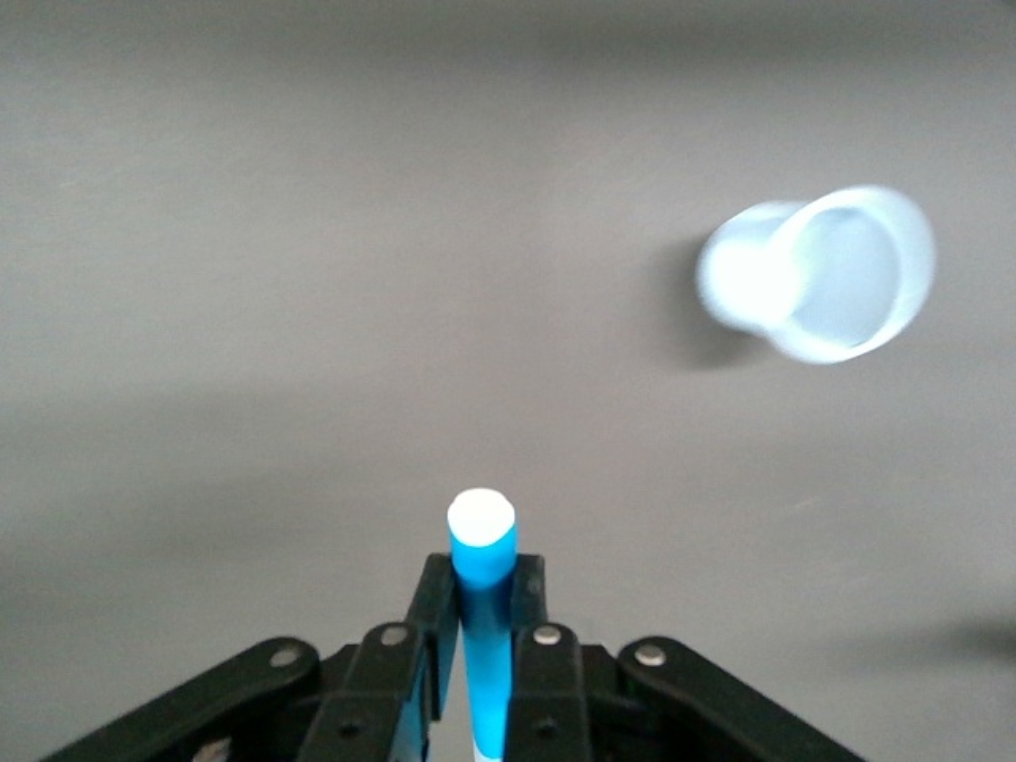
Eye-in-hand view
Operator: Which is closer: the blue cup at <826, 278>, the blue marker at <481, 611>? Reply in plain English.
Robot: The blue marker sits closer.
Operator: Is the breadth of the blue cup at <826, 278> smaller than 7 inches? True or false?
Robot: true
